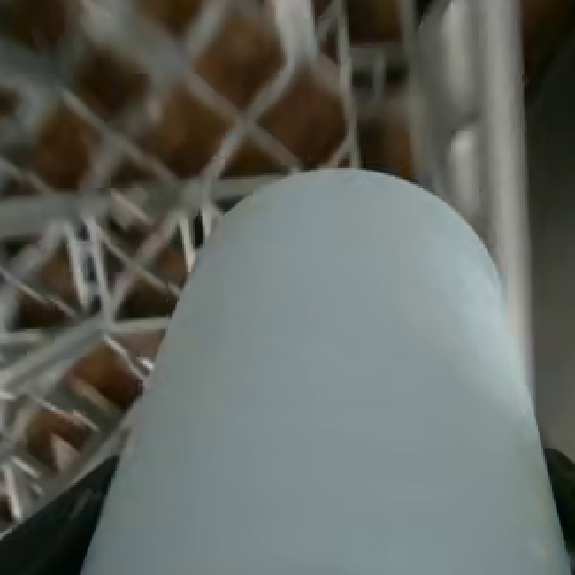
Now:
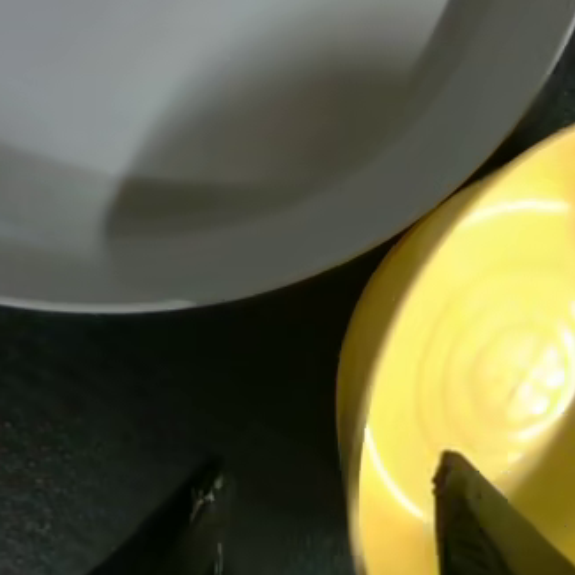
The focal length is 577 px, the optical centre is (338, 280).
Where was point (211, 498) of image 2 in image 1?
on the gripper
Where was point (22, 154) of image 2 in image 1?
out of view
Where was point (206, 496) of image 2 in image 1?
on the gripper
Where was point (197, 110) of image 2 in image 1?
out of view
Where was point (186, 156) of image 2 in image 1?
out of view
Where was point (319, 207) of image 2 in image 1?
out of view
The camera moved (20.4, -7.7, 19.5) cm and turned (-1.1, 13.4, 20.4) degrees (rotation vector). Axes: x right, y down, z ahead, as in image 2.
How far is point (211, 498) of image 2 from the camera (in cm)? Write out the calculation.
Match in image 1: it moves with the camera, so can't triangulate
Estimated depth ~ 7.9 cm
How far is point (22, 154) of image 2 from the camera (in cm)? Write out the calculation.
Match in image 1: out of view, so can't triangulate
Estimated depth ~ 10.8 cm
